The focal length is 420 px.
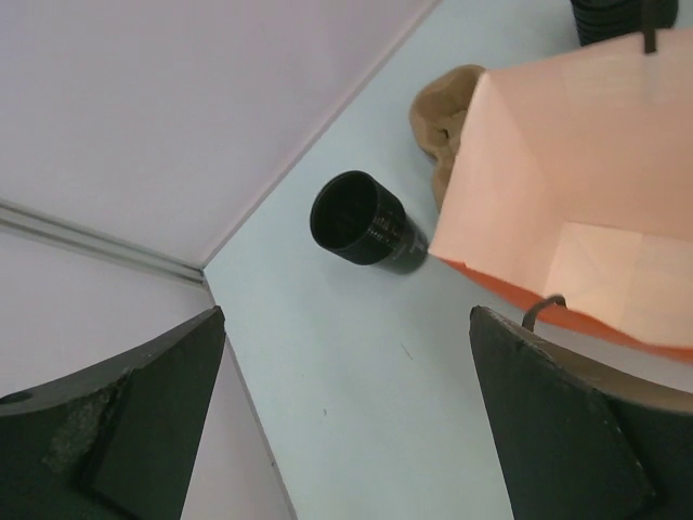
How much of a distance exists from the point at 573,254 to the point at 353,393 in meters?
0.303

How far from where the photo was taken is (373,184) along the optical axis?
1.436 feet

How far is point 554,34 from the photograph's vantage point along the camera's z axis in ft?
1.696

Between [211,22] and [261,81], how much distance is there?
10.6 centimetres

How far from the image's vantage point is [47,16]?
466 mm

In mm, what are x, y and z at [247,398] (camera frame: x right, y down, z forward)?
(-158, 208, 650)

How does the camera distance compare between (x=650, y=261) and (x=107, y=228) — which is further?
(x=107, y=228)

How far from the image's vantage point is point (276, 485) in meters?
0.573

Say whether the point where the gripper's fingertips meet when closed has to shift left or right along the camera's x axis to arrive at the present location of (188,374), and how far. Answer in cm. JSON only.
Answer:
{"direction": "left", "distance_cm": 4.2}

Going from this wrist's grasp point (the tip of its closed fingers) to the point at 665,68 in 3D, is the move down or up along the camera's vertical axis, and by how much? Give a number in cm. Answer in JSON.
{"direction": "up", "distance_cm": 11.0}

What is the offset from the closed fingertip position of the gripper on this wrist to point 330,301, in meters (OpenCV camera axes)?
(-0.026, 0.036, 0.449)

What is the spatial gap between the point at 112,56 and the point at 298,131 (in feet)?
0.947

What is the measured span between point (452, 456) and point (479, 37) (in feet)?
1.775

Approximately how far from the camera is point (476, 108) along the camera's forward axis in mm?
247

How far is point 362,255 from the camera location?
437mm

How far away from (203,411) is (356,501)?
438mm

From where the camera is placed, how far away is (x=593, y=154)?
11.09 inches

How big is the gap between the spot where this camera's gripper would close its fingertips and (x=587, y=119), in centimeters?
20.4

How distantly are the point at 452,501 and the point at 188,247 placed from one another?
59.5 centimetres

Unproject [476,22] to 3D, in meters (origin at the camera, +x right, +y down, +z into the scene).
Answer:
(0.179, -0.340, 0.592)

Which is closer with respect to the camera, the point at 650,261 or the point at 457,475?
the point at 650,261

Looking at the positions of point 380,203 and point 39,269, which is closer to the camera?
point 380,203

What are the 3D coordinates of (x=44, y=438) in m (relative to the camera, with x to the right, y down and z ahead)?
(-0.045, 0.026, 0.061)

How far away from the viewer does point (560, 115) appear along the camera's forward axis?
9.94 inches

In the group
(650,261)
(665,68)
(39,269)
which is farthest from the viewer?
(39,269)

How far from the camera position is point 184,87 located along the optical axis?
1.913ft

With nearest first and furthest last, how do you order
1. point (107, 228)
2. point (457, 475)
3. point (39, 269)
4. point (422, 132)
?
point (457, 475) → point (422, 132) → point (39, 269) → point (107, 228)
